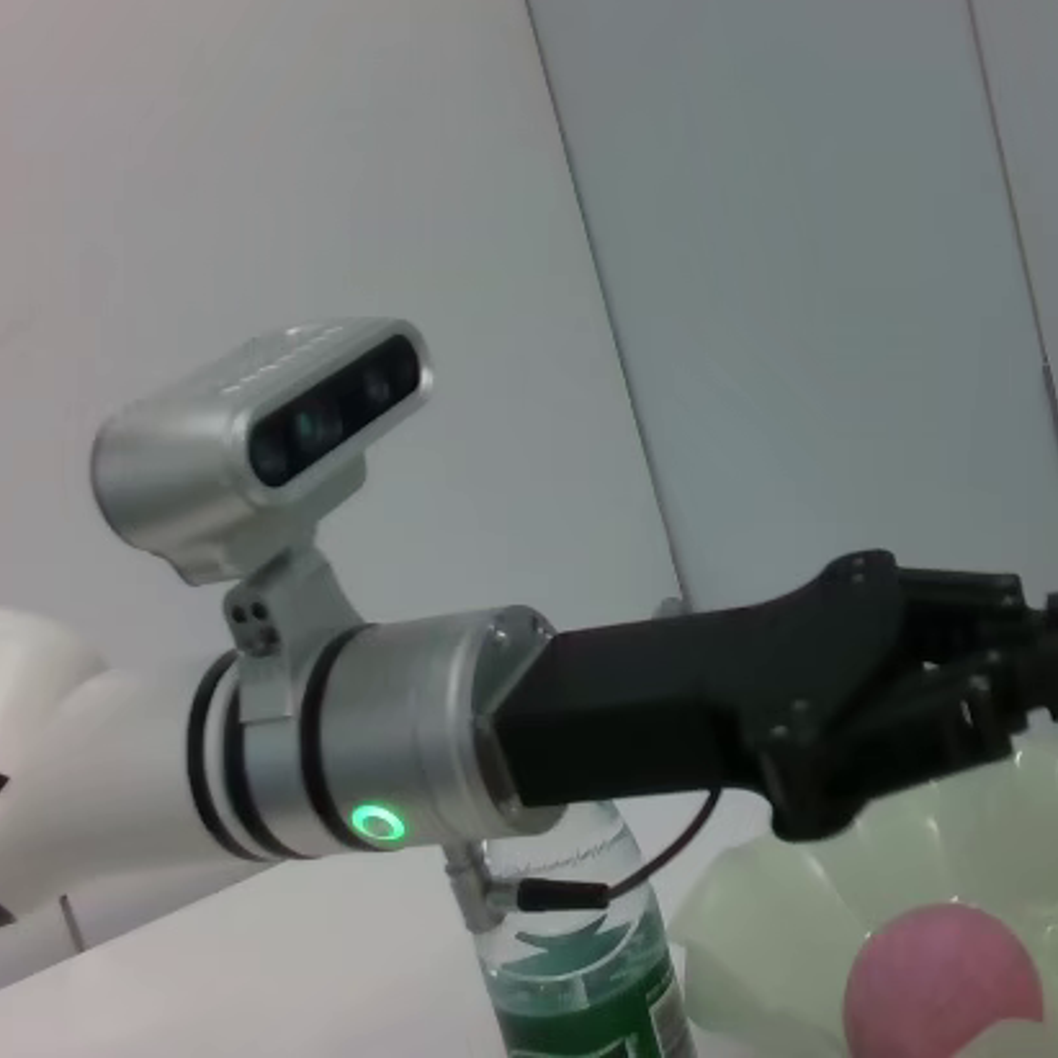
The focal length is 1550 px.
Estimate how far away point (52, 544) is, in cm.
84.4
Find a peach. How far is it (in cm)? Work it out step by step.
Location: (943, 979)
Endpoints: (848, 980), (1041, 980)
Span in pixels = 1041 - 848 = 193 px
True span ~ 6.3 cm
Depth = focal length * true span / span in pixels = 1550 * 6.3 / 193 = 50.6 cm
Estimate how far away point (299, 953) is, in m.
0.775
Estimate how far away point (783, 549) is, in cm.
89.8
